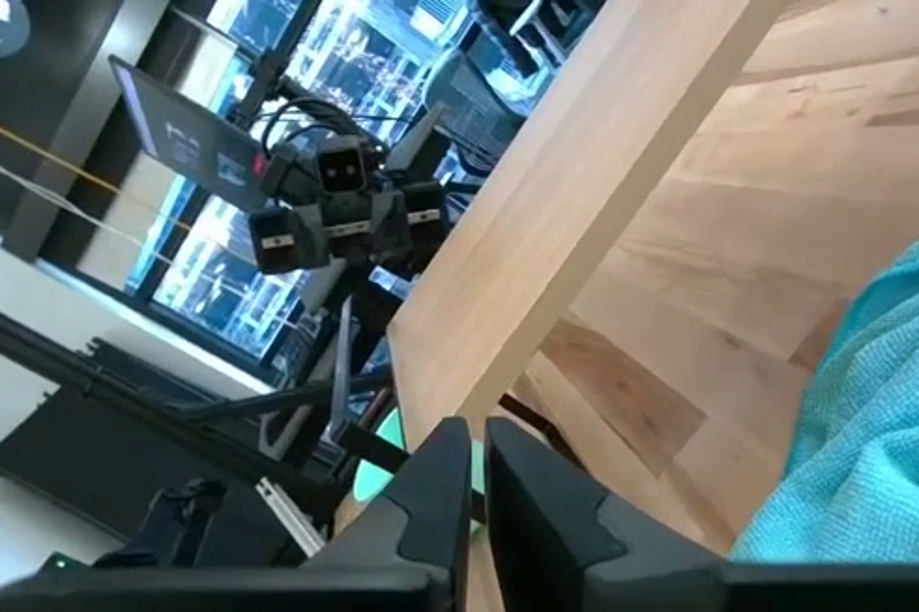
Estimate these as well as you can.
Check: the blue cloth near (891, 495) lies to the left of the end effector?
nope
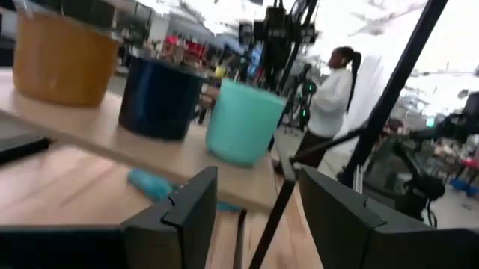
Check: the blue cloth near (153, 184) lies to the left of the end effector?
yep
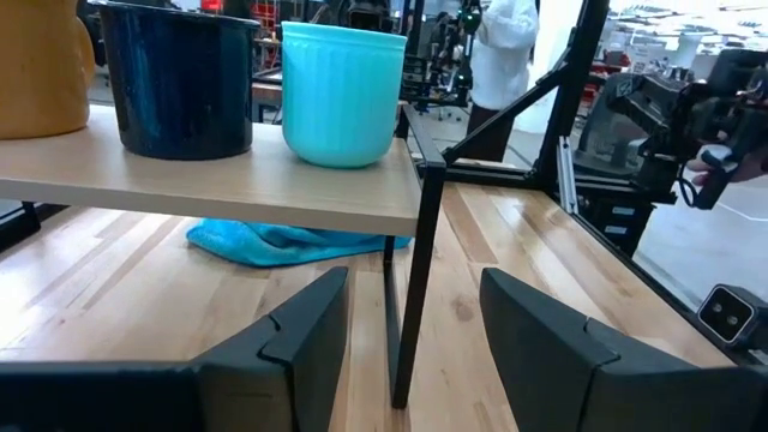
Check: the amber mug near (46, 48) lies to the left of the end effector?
yep
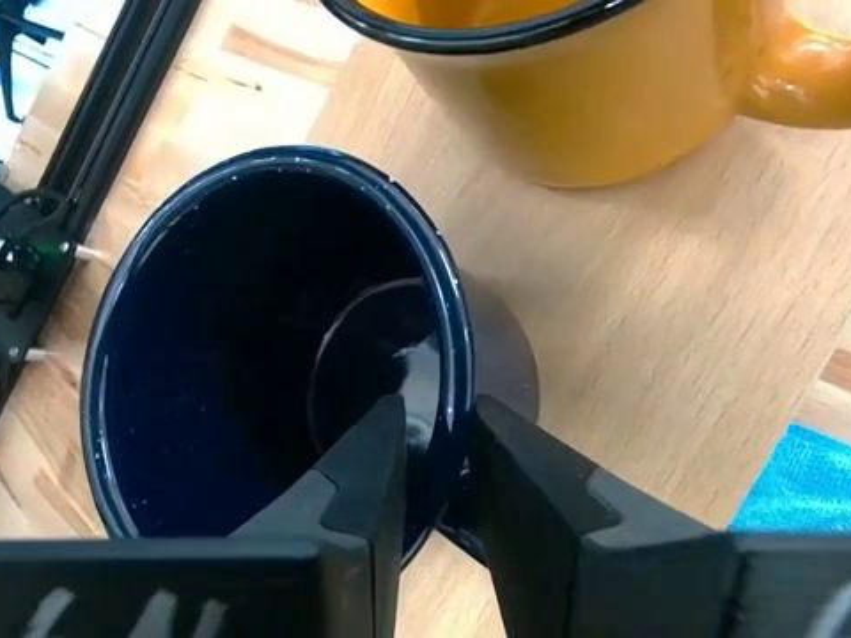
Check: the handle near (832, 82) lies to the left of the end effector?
nope
